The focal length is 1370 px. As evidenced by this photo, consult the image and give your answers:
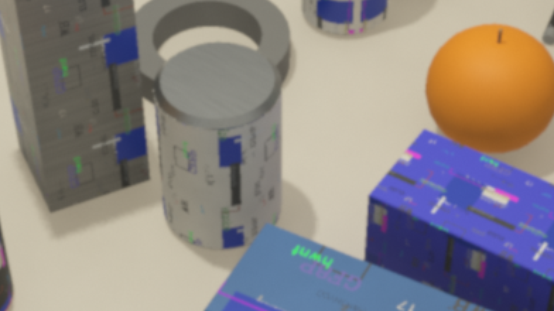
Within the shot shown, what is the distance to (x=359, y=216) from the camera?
2.813ft

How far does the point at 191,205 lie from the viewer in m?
0.81

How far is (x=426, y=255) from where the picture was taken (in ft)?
2.53

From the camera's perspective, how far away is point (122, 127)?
2.745 feet

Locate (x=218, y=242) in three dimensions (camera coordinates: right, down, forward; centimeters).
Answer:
(-3.5, 5.2, 82.8)

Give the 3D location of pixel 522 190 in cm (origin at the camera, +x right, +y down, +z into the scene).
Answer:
(13.5, 1.9, 76.8)

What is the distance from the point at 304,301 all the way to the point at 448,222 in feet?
0.30

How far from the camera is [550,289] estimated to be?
72.9 cm

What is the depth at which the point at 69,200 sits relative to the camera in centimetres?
85.8

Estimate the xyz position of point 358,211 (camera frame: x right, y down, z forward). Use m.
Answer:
(0.051, 0.035, 0.861)

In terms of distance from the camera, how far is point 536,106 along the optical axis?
850 millimetres

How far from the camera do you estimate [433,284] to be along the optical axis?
2.568 feet

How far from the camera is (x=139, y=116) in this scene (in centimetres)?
83.7
